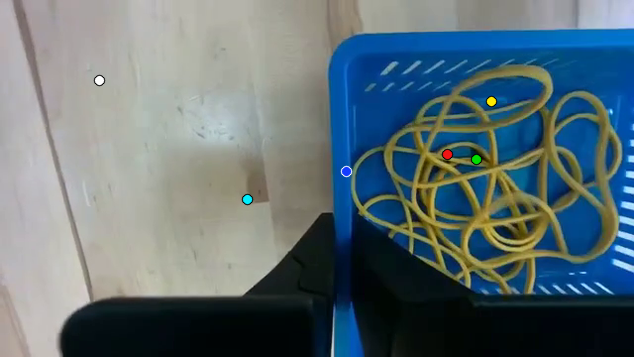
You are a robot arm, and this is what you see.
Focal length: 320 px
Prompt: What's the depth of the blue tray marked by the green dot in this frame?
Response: 13.9 cm

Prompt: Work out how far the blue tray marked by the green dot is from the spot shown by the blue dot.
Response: 8.4 cm

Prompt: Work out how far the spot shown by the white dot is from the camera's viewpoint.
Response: 12.9 cm

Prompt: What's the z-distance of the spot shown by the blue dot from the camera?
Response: 8.2 cm

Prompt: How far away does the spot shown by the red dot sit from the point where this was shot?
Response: 13.9 cm

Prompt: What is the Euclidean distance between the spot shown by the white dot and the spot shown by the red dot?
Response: 14.8 cm

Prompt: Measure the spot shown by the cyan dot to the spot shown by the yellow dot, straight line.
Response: 11.2 cm

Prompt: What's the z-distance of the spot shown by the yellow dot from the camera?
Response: 13.6 cm

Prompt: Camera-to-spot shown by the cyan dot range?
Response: 14.2 cm

